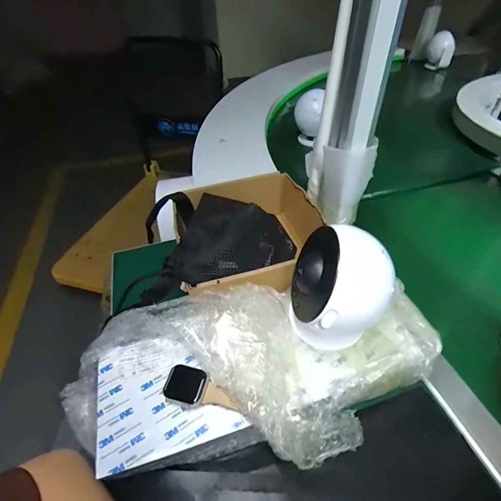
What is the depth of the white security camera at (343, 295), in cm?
30.7
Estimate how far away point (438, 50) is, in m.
1.250
